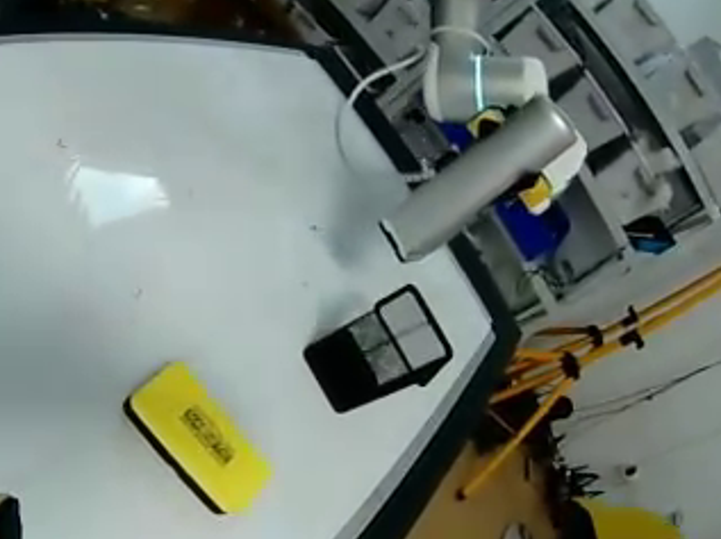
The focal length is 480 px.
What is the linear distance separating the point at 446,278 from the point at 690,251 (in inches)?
74.83

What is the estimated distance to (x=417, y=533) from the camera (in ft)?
4.971

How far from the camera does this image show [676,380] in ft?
7.091

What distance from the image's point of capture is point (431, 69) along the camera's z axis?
635 mm

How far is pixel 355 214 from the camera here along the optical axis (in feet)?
2.062

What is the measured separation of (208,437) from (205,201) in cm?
23.7

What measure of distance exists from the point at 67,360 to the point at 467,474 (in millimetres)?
1916

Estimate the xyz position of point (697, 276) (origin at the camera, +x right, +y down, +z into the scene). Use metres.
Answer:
(1.672, 0.002, 1.942)

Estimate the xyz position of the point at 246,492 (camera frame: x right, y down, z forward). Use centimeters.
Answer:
(-7.5, 15.3, 29.7)

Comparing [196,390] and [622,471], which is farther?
[622,471]

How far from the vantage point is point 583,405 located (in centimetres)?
246.5

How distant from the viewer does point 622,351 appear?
2293 mm

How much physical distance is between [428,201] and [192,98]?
11.88 inches

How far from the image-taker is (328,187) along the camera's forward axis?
0.613 metres

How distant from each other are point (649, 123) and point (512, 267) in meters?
0.946

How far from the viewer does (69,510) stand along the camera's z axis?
225 mm

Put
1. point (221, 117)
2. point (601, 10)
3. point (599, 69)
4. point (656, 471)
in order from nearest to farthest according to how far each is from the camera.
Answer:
point (221, 117), point (601, 10), point (599, 69), point (656, 471)

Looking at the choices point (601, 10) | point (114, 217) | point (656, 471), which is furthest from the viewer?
point (656, 471)

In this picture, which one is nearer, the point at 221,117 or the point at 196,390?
the point at 196,390

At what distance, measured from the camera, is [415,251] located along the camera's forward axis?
0.423 metres

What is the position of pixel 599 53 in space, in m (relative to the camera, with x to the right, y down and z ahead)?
(1.048, -0.923, 1.729)

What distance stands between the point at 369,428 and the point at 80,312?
0.289 m

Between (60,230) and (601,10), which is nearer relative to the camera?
(60,230)
